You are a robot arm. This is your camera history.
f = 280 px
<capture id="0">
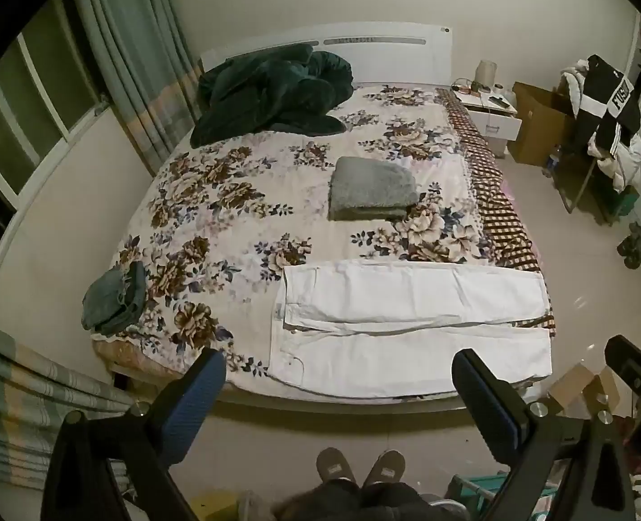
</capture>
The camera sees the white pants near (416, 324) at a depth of 70.3 centimeters.
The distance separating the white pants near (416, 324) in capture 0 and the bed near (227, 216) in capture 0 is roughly 77.1 centimeters.
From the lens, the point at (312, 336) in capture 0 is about 74.9 centimeters away.
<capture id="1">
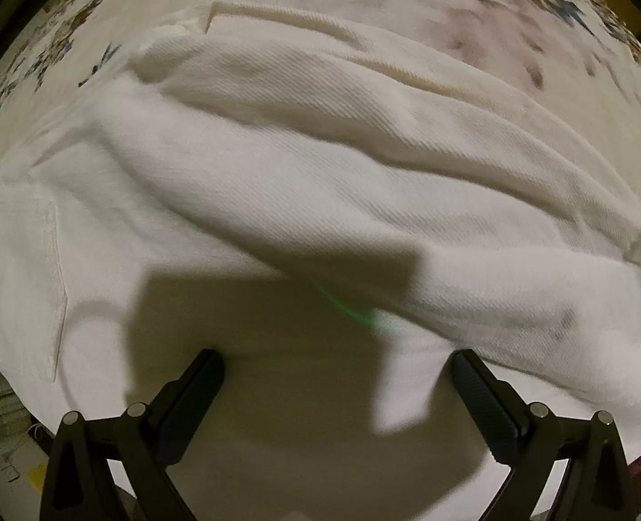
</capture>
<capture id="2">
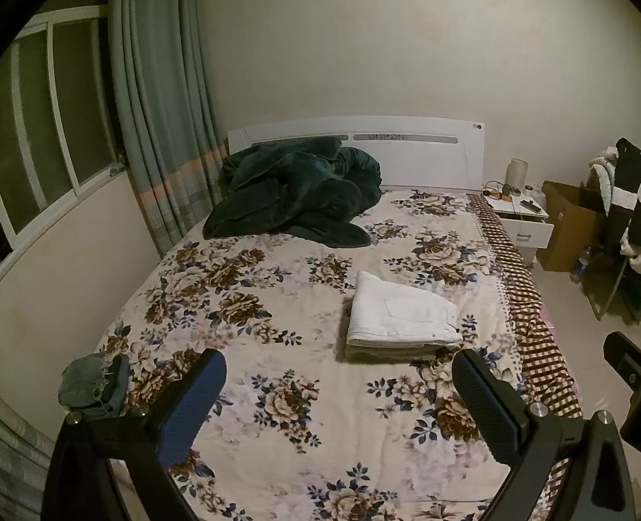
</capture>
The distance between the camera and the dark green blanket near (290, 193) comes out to 125.7 centimeters.
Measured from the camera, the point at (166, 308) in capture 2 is 99.1 centimeters away.
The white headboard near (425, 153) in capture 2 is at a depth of 163.0 centimeters.
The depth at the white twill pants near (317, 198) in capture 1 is 9.0 centimeters.
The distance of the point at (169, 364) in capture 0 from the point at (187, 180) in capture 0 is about 88.5 centimeters.
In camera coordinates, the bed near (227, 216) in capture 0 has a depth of 100.9 centimeters.
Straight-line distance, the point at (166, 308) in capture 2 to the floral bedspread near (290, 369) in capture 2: 62.1 centimeters.
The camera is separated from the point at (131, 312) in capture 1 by 10.7 centimeters.
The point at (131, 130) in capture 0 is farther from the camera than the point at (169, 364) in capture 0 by 49.9 centimeters.
